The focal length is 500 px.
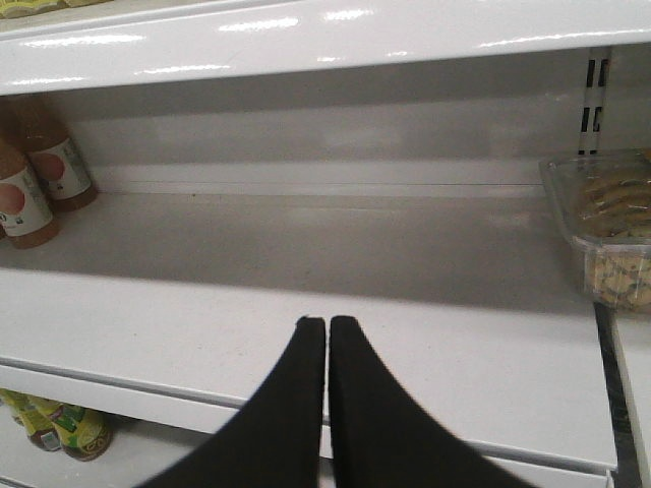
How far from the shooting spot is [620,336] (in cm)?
39.7

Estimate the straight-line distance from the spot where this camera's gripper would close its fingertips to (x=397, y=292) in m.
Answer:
0.386

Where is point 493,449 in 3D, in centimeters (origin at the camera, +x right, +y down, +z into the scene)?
(11.3, 15.0, 34.2)

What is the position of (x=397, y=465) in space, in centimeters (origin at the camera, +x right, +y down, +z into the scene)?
(0.9, 2.9, 6.1)

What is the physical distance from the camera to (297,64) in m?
0.226

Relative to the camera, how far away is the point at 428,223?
59.0 cm

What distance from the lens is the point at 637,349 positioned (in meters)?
0.384

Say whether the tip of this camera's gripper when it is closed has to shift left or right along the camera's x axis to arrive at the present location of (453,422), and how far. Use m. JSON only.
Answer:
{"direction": "right", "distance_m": 0.090}

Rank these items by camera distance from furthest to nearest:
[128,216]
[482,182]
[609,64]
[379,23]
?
[128,216] → [482,182] → [609,64] → [379,23]

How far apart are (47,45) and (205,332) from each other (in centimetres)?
30.1

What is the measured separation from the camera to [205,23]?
0.233 meters

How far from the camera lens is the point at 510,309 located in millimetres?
452

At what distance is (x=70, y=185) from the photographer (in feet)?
2.504

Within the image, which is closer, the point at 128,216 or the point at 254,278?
the point at 254,278

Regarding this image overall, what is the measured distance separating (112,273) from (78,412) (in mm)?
220

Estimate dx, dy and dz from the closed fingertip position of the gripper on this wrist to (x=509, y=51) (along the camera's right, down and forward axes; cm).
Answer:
(7.3, -10.2, 8.0)

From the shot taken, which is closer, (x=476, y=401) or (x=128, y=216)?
(x=476, y=401)

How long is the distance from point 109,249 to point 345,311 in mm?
359

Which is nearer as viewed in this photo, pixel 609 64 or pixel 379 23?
pixel 379 23

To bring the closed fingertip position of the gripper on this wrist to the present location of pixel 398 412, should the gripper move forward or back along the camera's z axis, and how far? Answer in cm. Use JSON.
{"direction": "back", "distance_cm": 4.4}

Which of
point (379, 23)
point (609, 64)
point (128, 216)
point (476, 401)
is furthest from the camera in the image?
point (128, 216)

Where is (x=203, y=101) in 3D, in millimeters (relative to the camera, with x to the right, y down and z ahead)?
(-163, -172, 663)

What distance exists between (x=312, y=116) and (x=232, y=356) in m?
0.316

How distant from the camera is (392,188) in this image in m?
0.644

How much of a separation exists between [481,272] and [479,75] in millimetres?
210

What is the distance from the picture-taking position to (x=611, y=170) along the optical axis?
467 mm

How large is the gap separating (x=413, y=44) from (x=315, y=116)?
1.388ft
